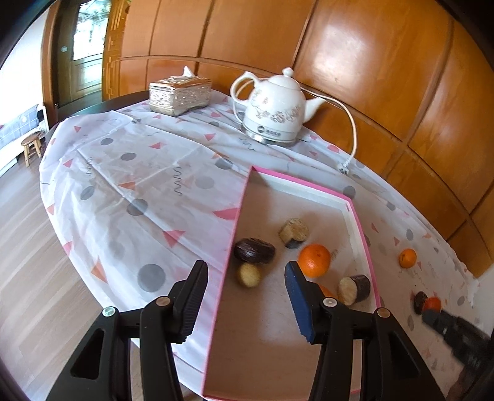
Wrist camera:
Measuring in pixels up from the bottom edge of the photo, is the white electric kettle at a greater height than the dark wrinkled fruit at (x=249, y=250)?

yes

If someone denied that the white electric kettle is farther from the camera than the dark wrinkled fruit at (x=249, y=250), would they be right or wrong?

wrong

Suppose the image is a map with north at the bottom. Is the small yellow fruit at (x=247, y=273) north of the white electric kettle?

yes

